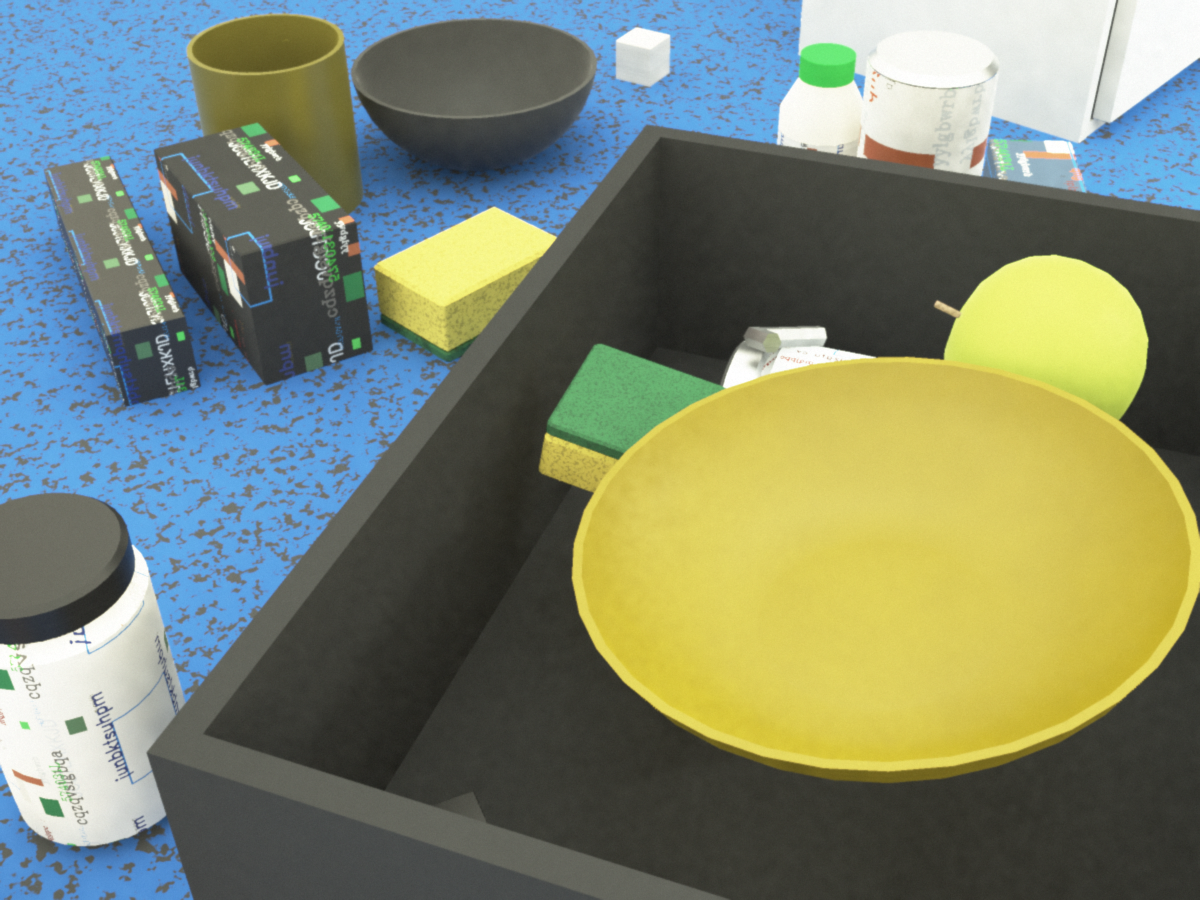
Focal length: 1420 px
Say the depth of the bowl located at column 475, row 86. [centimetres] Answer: approx. 95.0 cm
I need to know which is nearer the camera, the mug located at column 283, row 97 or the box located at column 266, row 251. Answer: the box
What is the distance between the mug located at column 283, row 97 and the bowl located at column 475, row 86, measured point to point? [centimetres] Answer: approx. 19.7 cm
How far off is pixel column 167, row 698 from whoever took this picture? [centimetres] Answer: approx. 48.3 cm
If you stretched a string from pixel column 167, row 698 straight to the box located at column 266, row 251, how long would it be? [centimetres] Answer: approx. 25.9 cm
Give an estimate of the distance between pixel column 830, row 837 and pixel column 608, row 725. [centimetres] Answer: approx. 9.2 cm
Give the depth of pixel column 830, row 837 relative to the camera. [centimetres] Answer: approx. 49.3 cm
